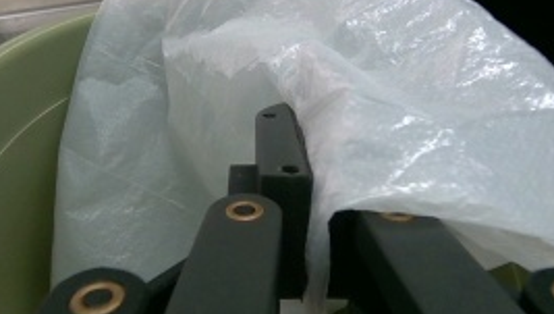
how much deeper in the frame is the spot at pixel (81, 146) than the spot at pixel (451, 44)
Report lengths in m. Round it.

0.06 metres

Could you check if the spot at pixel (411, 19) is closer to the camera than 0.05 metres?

no

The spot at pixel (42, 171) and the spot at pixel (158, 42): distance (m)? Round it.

0.07 metres

